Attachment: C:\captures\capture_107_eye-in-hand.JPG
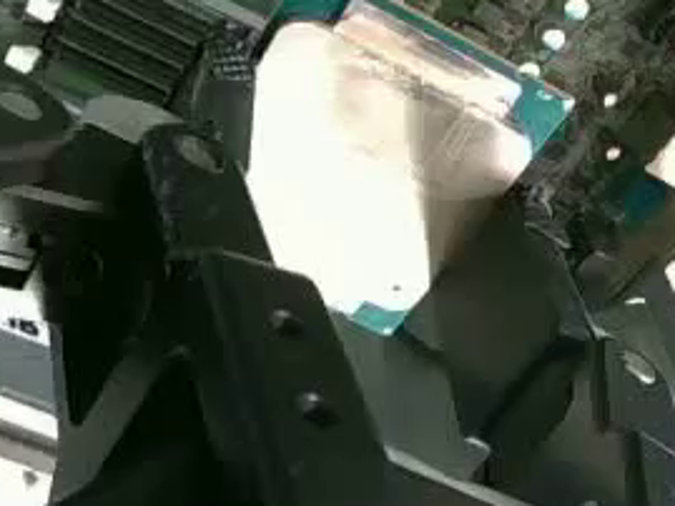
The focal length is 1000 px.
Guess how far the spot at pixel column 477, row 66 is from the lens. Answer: roughly 14.1 centimetres
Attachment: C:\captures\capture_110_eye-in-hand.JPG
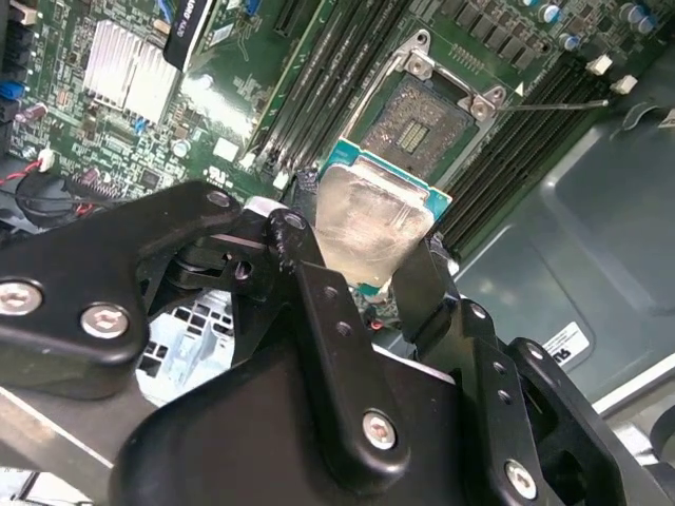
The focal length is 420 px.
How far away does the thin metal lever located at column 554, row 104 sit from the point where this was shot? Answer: roughly 22.1 centimetres
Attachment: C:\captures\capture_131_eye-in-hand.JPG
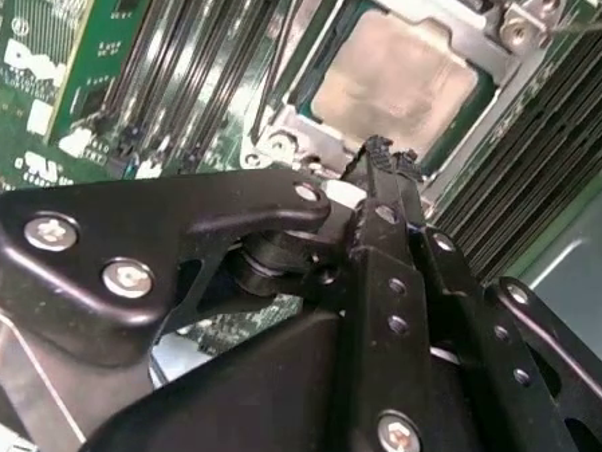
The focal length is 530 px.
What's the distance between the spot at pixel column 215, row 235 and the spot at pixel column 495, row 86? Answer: roughly 11.5 centimetres
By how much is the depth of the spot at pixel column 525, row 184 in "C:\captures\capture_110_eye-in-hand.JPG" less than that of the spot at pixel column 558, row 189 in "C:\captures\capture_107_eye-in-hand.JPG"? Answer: 9.6 centimetres
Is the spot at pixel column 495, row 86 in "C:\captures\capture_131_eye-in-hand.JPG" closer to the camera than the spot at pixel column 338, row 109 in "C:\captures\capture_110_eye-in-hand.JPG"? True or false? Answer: true
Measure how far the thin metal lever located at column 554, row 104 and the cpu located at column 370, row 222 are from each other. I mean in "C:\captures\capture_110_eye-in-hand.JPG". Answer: roughly 14.7 centimetres
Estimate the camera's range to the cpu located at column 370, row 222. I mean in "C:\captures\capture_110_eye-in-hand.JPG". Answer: roughly 14.5 centimetres
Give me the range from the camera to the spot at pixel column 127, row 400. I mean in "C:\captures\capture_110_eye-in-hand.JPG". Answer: roughly 6.1 centimetres
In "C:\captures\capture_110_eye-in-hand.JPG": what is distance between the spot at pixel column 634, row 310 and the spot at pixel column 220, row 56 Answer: roughly 24.4 centimetres
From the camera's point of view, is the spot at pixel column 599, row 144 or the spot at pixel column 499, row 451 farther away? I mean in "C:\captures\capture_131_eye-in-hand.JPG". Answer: the spot at pixel column 599, row 144
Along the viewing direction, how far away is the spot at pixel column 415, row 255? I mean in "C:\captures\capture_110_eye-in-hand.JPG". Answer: roughly 15.0 centimetres
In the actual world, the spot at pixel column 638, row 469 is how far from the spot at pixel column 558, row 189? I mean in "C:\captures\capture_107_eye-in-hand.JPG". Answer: roughly 28.3 centimetres
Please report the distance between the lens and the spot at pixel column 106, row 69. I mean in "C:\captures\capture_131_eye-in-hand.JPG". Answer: roughly 15.8 centimetres
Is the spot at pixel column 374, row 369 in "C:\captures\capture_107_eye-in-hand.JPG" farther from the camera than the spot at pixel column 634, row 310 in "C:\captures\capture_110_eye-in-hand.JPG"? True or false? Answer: true
